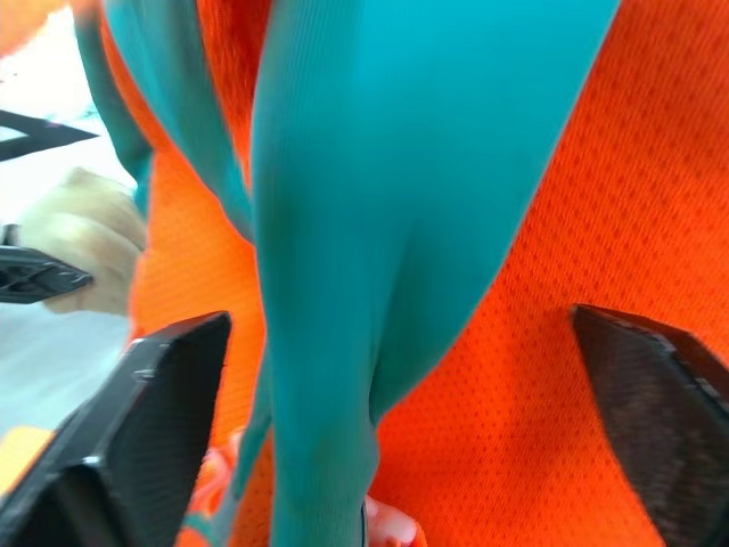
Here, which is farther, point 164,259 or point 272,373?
point 164,259

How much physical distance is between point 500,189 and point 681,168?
4.0 cm

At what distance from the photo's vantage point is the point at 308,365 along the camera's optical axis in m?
0.083

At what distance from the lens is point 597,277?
98 mm

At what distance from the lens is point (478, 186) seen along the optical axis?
3.10 inches

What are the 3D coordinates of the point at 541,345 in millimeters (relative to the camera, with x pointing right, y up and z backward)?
(40, -16, -97)

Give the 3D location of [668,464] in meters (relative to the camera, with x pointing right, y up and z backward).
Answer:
(0.048, -0.030, -0.069)

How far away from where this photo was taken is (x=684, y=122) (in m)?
0.085

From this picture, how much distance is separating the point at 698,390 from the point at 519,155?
46 millimetres

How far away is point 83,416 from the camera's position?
62 millimetres

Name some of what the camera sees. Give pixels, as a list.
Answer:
- teal band (375, 228)

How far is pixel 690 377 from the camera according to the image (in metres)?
0.064

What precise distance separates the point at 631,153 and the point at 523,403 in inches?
2.29

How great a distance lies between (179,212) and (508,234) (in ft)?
0.286

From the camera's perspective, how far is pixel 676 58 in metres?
0.082

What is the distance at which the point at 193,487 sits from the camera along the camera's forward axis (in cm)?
7.9

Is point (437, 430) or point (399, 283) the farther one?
point (437, 430)
